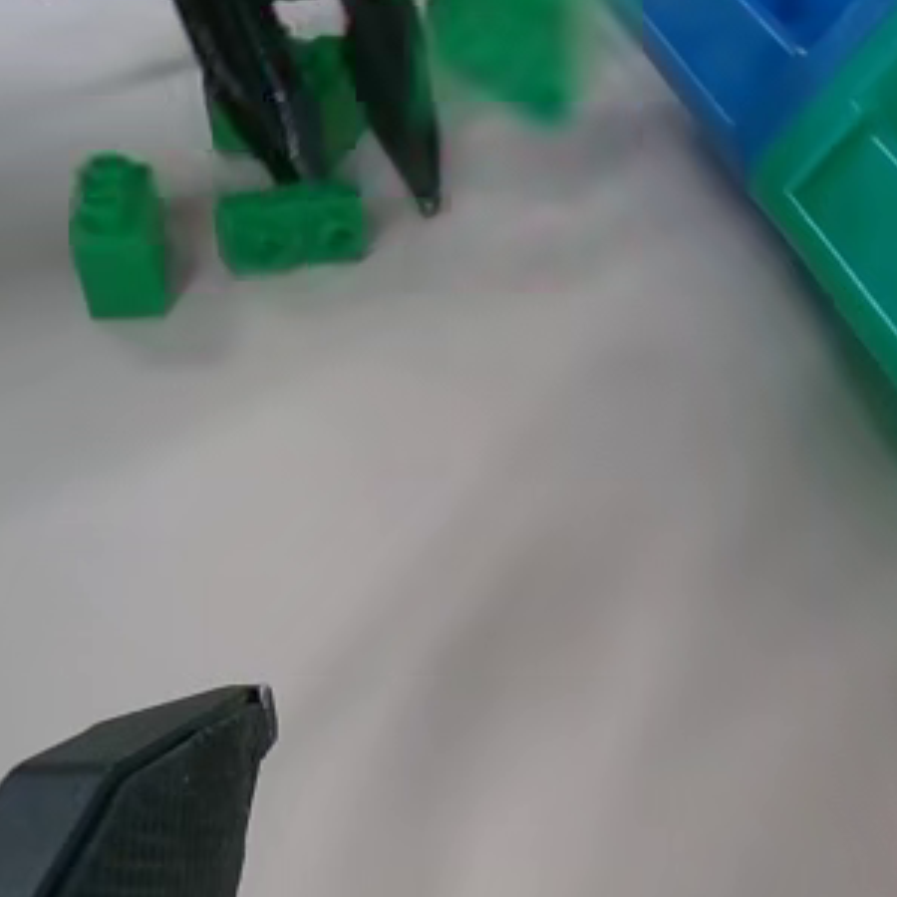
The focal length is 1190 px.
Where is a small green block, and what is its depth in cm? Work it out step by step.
Pixel: (121, 240)
Edge pixels: (106, 158), (129, 318)
Size in the image = sqrt((129 - 106)**2 + (318 - 158)**2) = 162 px
Physical size ~ 3.2 cm
Depth = focal length * physical size / size in the image = 1190 * 3.2 / 162 = 23.5 cm
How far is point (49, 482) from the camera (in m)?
0.217
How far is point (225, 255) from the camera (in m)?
0.257
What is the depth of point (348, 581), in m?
0.207
